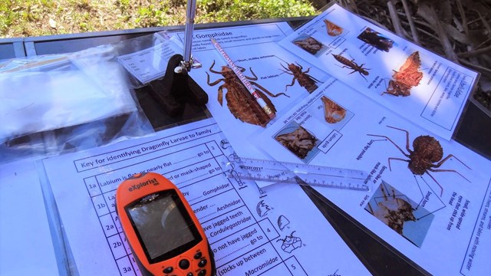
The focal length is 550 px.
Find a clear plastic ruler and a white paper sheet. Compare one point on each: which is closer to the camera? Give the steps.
Clear plastic ruler: at (294, 173), depth ≈ 58.1 cm
White paper sheet: at (383, 67), depth ≈ 73.8 cm
Compare the depths: 58.1 < 73.8
Closer to the camera: clear plastic ruler
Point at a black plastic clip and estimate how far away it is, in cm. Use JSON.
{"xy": [176, 89], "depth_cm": 59.5}
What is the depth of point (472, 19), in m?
0.927
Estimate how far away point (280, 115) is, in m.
0.637
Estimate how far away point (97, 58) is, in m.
0.615
